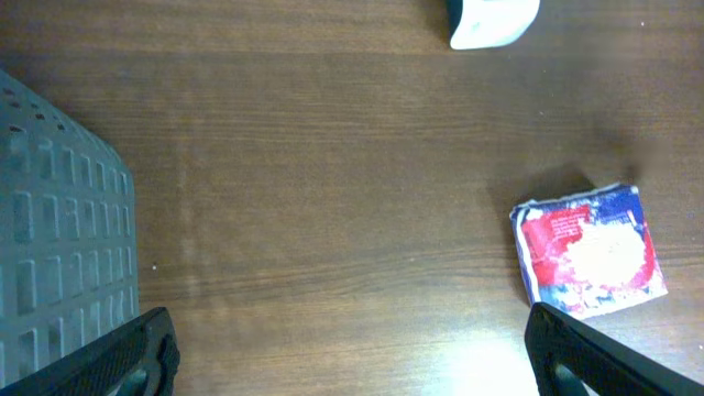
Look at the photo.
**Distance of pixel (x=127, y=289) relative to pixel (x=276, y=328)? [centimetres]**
14.8 cm.

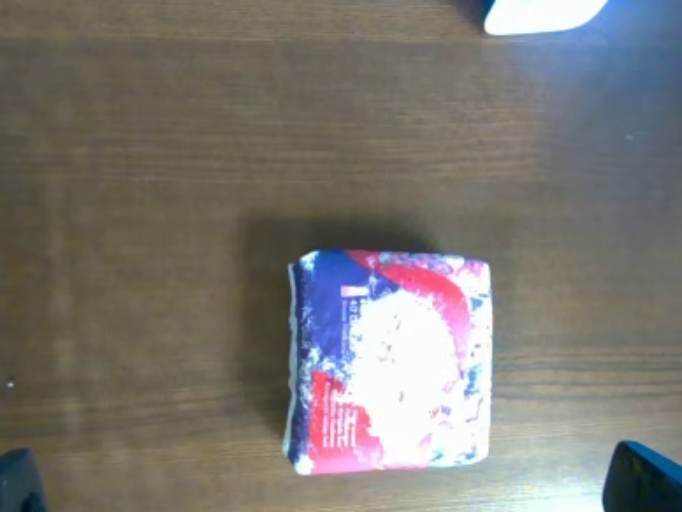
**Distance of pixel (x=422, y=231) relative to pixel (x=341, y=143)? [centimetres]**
8.6 cm.

